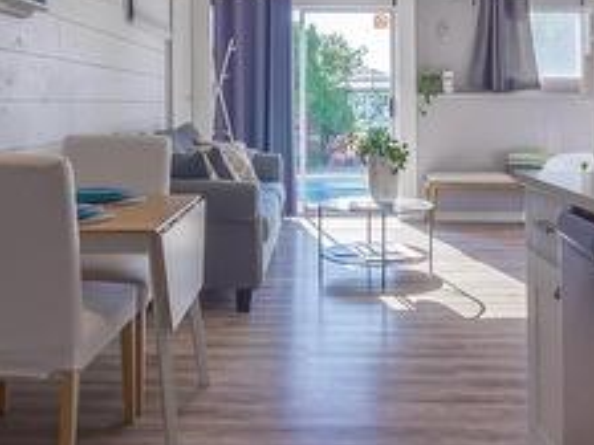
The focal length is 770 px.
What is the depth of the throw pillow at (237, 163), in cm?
519.9
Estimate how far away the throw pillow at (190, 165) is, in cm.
428.1
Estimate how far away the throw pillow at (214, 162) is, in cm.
455.9
